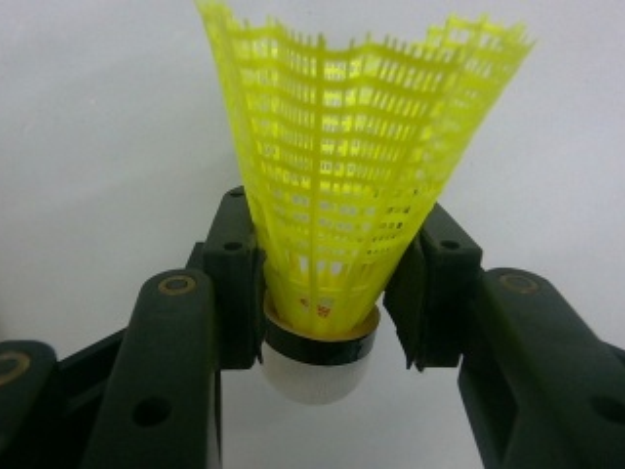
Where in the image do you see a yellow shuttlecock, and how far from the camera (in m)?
[358, 167], 0.065 m

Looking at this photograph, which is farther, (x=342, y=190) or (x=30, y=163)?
(x=30, y=163)

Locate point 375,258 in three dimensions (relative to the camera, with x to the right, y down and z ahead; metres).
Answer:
(0.012, 0.004, 0.079)

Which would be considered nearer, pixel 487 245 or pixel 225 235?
pixel 225 235

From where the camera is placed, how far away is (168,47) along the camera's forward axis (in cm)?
13.5

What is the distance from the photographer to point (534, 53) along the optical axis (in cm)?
14.7

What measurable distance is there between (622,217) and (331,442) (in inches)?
5.06

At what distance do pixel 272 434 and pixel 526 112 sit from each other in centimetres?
14.0

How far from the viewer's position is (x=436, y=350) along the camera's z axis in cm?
8.7

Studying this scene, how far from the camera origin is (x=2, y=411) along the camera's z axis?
0.050 metres

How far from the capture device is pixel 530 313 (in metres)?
0.070

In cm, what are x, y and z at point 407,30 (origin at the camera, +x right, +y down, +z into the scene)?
(3.1, -6.8, 14.3)

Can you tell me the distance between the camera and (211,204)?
0.139m

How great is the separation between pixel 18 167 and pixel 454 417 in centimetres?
16.9

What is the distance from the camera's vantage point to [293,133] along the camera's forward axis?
6.3 centimetres

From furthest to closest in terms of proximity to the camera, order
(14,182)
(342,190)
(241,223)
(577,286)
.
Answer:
(577,286), (14,182), (241,223), (342,190)

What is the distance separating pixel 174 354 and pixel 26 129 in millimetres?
114

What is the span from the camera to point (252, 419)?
0.143 metres
